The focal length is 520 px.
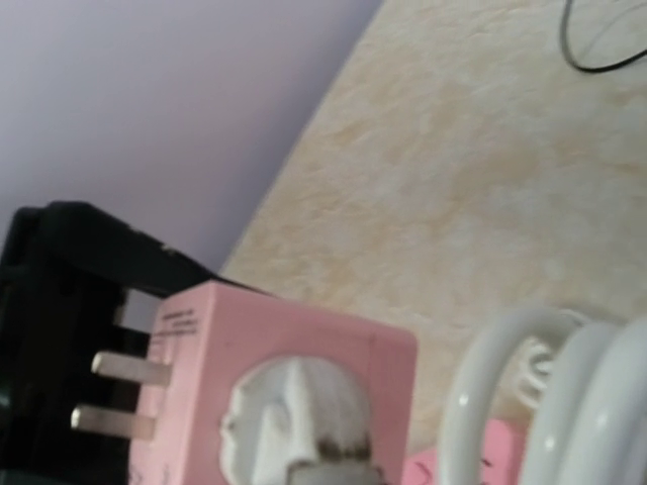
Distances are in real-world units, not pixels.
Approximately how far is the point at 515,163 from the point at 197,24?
40.3 cm

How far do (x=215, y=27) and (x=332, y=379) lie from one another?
57.1 centimetres

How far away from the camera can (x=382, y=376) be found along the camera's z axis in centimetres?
12.7

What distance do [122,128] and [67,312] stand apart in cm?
48.4

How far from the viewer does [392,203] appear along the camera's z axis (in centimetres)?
47.9

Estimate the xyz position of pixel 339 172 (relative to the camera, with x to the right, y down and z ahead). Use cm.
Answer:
(2.3, -7.8, 56.3)

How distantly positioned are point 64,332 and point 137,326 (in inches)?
22.94

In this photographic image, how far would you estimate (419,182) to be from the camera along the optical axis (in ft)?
1.516

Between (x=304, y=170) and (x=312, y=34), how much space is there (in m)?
0.184

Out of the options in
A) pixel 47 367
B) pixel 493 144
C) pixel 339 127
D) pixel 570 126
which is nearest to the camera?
pixel 47 367

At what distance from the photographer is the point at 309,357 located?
11.4 centimetres

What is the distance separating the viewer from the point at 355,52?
2.067 ft

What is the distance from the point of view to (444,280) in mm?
401

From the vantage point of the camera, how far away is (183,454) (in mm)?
100

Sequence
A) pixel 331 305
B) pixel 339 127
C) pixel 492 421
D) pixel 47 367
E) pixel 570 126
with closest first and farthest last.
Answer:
pixel 47 367, pixel 492 421, pixel 570 126, pixel 331 305, pixel 339 127

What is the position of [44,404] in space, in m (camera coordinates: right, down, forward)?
(-0.087, 0.051, 0.148)

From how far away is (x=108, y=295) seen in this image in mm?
172

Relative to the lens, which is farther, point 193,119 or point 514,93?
point 193,119

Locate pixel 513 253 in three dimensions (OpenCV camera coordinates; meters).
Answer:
(0.142, 0.007, 0.362)

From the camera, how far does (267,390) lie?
10.5 cm

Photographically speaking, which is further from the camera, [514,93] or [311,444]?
[514,93]

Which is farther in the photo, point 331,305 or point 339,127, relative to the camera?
point 339,127

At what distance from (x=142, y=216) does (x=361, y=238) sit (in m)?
0.305
